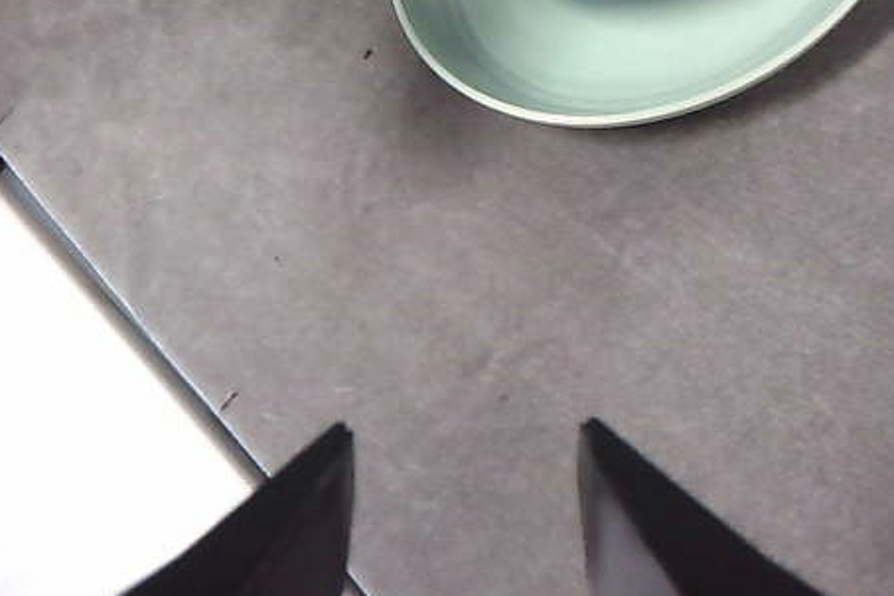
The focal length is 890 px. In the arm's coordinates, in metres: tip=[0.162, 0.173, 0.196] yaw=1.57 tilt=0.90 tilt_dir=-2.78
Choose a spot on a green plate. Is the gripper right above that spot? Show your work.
Green plate: at (535, 54)
Going straight down, the gripper lands at: (697, 573)
Error right in the image ~ -0.040 m
Error up in the image ~ 0.193 m
Image right, in the arm's axes = (cos(yaw), sin(yaw)) = (cos(1.57), sin(1.57)) = (0.001, 1.000)
Image up, in the arm's axes = (-sin(yaw), cos(yaw)) = (-1.000, 0.001)
Move = error right * image right + error up * image up = -0.040 * (0.001, 1.000) + 0.193 * (-1.000, 0.001) = (-0.193, -0.040) m
New position = tip + move = (0.162, 0.173) + (-0.193, -0.040) = (-0.031, 0.133) m
Distance to move = sqrt((-0.193)**2 + (-0.040)**2) = 0.197 m
Lined up (within 0.02 m)? 0.197 >= 0.02, so no
